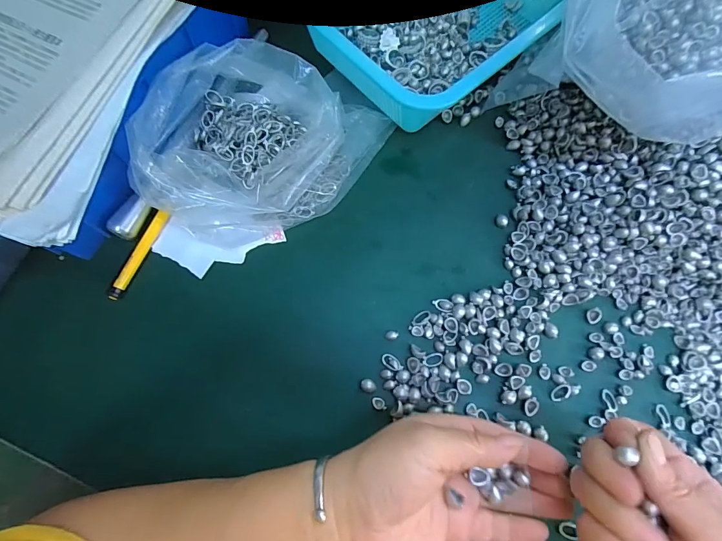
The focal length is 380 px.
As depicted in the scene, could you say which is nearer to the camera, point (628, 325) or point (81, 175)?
point (81, 175)

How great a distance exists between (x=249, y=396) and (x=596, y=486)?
0.775ft

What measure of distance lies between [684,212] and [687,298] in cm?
7.1

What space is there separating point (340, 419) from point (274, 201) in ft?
0.58

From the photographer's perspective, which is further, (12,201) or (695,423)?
(695,423)

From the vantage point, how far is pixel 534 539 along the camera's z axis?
0.733 ft

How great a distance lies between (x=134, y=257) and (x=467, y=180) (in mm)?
289

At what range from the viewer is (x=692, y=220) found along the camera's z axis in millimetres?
295

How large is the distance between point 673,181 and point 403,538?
1.058 feet

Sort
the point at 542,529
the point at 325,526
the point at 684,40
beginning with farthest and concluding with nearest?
the point at 684,40 → the point at 542,529 → the point at 325,526

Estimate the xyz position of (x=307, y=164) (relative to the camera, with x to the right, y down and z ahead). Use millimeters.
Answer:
(-45, -89, 318)

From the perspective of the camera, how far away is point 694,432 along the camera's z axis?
282 millimetres

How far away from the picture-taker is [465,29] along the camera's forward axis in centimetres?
38.0

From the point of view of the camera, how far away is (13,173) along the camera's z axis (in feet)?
0.66

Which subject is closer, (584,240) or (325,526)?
(325,526)

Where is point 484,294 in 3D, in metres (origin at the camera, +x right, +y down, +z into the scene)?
(0.100, 0.019, 0.305)

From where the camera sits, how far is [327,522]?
19.6 centimetres

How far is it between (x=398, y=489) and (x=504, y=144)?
0.31 m

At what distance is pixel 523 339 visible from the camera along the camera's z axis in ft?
0.97

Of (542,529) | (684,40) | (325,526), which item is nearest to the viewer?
(325,526)

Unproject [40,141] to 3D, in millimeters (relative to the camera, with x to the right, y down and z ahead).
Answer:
(-176, -71, 207)

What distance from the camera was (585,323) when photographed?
1.009ft

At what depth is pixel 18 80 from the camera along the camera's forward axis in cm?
21.6
